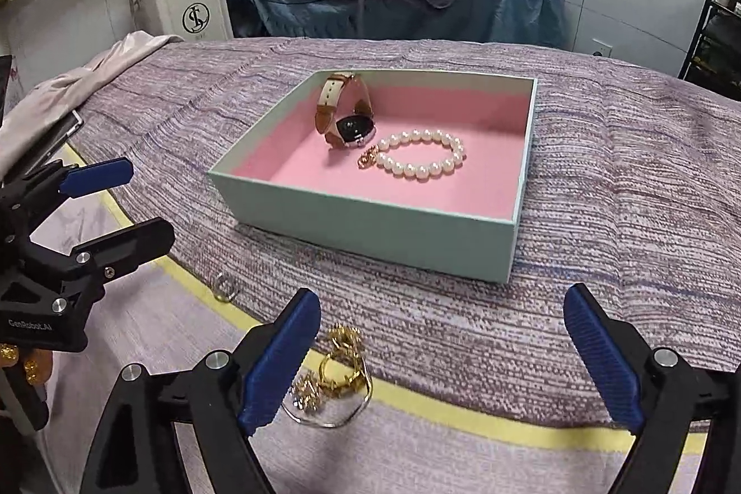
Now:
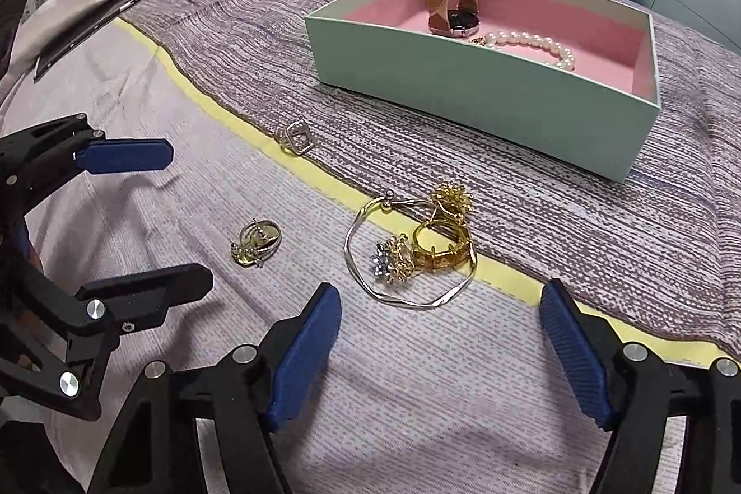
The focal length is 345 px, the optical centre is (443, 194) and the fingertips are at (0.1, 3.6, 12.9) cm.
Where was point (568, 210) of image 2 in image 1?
[451, 324]
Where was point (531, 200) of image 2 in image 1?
[416, 321]
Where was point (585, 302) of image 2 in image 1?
[469, 407]
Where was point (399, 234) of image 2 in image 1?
[306, 371]
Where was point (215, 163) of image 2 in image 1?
[168, 313]
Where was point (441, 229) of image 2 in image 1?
[342, 359]
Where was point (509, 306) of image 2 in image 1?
[401, 419]
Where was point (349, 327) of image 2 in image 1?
[282, 444]
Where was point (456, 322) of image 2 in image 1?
[359, 436]
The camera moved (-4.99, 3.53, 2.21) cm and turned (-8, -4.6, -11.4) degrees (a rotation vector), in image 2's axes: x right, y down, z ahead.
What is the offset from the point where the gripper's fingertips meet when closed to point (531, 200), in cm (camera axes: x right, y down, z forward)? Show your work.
Match in image 1: (416, 321)
Lens distortion: small
Corrected for the turn = (416, 321) rotated by (8, 4.6, 11.4) degrees = (425, 264)
Parallax in x = 425 - 531 = -106 px
Pixels from centre = 425 - 443 = -18 px
Depth = (focal length * move right - pixels from centre * move ahead) / parallax = (345 * (-4.99) - (-18) * 2.21) / (-106) = (-1721.55 - (-39.78)) / (-106) = -1681.77 / (-106) = 15.9 cm
Right of the camera ≈ 4.2 cm
Down from the camera ≈ 0.3 cm
From the fingertips = (right, down, depth) - fingertips = (4.2, 0.3, 15.9) - (0.1, 3.6, 12.9) = (4.1, -3.3, 3.0) cm
Between the fingers? no
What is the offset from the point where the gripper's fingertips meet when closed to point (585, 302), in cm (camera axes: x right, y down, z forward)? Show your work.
Match in image 1: (469, 407)
Lens distortion: too large to triangulate
Estimated depth ≈ 12.2 cm
Right of the camera ≈ 5.5 cm
Down from the camera ≈ 4.2 cm
From the fingertips = (right, down, depth) - fingertips = (5.5, 4.2, 12.2) - (0.1, 3.6, 12.9) = (5.4, 0.6, -0.7) cm
Between the fingers? no
